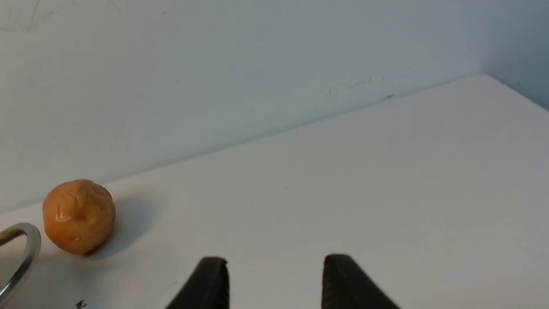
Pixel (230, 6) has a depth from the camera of 47.8 cm.
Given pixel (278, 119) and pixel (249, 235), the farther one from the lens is pixel (278, 119).
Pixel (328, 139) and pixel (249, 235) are 13.9 cm apart.
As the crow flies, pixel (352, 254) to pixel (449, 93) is 23.5 cm.
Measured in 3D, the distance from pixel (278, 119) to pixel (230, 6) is 12.9 cm.
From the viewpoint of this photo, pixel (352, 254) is 36.3 cm away.
